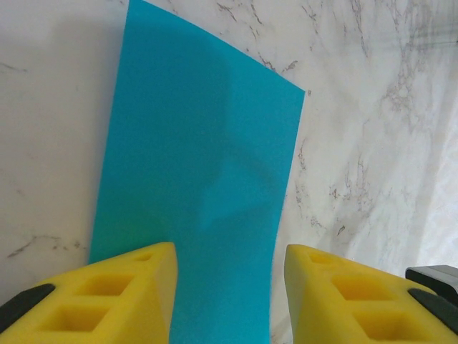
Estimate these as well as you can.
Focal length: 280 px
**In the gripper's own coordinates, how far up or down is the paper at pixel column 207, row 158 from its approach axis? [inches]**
1.1 up

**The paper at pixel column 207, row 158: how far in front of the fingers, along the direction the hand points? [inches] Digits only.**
0.9

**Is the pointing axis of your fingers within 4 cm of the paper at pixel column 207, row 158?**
Yes.

